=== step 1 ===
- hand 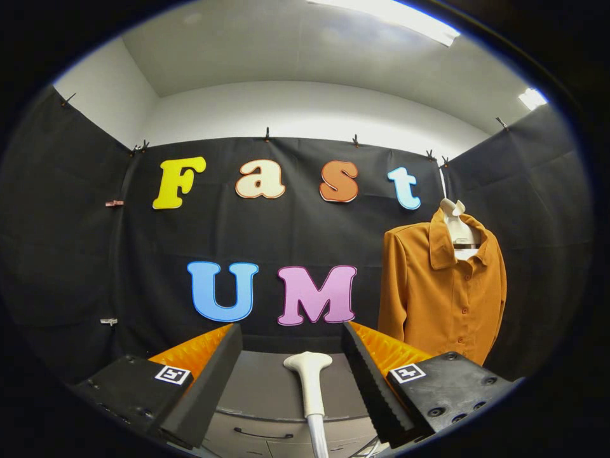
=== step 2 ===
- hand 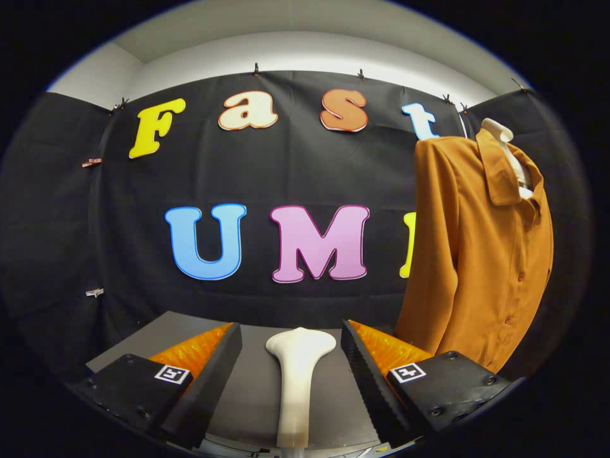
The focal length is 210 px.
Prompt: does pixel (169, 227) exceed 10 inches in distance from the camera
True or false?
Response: True.

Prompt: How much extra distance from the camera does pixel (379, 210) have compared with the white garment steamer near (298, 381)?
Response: Around 21.9 inches.

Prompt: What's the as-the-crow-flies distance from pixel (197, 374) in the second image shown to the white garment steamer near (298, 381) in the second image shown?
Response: Around 8.6 inches.

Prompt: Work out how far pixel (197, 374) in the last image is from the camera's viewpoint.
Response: Around 2.6 inches.

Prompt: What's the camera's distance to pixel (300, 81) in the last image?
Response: Around 28.5 inches.

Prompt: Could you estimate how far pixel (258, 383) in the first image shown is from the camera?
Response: Around 13.3 inches.

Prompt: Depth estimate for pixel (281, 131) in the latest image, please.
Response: Around 29.0 inches.

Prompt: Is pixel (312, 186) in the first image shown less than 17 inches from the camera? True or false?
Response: False.

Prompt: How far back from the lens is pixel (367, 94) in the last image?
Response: Around 29.6 inches.

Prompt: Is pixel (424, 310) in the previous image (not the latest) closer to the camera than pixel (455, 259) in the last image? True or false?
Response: False.

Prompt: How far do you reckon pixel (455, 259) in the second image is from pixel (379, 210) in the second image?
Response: Around 22.7 inches.

